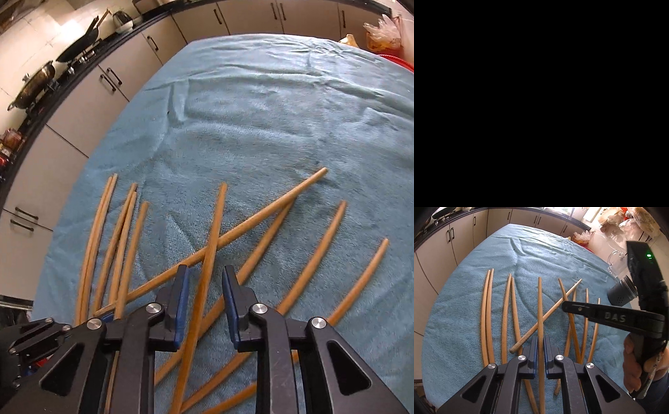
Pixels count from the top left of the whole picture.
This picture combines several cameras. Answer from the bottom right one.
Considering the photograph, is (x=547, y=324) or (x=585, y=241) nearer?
(x=547, y=324)

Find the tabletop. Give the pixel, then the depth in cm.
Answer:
(462, 310), 11.6 cm

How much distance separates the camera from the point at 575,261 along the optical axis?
0.955ft

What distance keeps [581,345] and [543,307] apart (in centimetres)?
9.7

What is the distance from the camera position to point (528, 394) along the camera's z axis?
3.78 inches

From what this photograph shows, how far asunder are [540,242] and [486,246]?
7.39 inches

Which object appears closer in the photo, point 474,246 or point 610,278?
point 610,278

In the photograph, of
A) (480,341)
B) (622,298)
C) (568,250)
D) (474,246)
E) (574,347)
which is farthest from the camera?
(474,246)

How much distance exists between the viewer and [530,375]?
0.066m

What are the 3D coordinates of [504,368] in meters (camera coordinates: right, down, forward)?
(-0.030, 0.047, 0.068)

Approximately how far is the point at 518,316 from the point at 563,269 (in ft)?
0.590

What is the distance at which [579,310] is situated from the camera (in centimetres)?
12.8

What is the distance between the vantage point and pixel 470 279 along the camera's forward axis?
141 millimetres

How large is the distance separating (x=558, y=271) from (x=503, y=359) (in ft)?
0.719

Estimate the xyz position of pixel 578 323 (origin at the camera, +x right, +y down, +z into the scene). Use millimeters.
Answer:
(73, 20, 178)

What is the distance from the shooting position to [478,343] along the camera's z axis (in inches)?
4.27

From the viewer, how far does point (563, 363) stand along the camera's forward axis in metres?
0.071

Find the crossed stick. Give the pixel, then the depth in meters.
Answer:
(549, 312), 0.156 meters

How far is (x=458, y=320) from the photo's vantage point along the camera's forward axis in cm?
10.7
